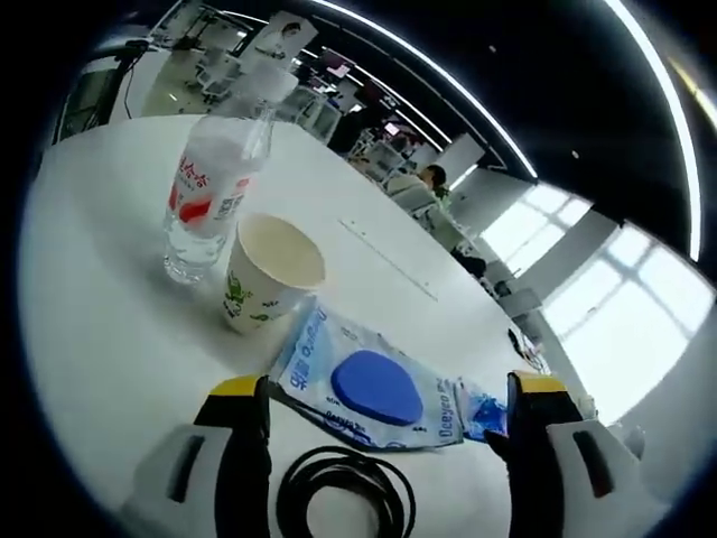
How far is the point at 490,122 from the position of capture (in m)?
3.476

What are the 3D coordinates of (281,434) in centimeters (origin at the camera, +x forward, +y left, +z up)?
(13.6, 7.4, -11.6)

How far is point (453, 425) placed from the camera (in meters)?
0.235

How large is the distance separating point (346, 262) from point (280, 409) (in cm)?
26.0

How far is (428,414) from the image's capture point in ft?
0.795

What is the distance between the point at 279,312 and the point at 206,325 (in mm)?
68

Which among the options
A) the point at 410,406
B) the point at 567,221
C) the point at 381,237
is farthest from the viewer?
the point at 567,221

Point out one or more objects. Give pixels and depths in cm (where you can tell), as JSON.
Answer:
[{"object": "empty paper cup", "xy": [269, 275]}, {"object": "coiled black cable", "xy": [342, 492]}, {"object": "clear water bottle", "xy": [212, 196]}, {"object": "broad white tabletop", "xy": [100, 325]}, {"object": "flat blue-and-white packet", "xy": [363, 387], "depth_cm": 21.1}]

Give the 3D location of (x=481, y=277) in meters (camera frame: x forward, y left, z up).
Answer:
(2.445, -1.087, -0.002)

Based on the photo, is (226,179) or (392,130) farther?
(392,130)

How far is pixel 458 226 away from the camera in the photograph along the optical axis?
11.168ft

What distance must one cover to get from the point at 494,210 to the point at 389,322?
4.974 metres

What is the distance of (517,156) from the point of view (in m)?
3.825

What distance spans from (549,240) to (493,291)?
147.9cm

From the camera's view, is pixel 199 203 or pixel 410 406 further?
pixel 410 406

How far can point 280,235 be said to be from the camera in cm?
17.5

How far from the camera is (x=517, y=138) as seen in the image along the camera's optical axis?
3.286 meters

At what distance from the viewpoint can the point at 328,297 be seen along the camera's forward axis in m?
0.289
